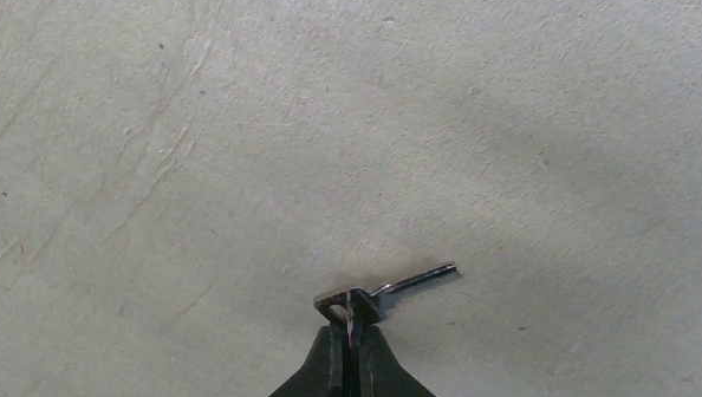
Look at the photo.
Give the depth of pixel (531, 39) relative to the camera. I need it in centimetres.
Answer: 12.8 centimetres from the camera.
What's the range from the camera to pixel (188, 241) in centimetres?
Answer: Roughly 15.6 centimetres from the viewpoint.
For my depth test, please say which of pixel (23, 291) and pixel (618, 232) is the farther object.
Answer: Pixel (23, 291) is the farther one.
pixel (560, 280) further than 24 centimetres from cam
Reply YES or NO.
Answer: NO.
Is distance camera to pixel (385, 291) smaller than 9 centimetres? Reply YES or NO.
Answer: NO.
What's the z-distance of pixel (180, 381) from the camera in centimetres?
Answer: 16.9 centimetres.
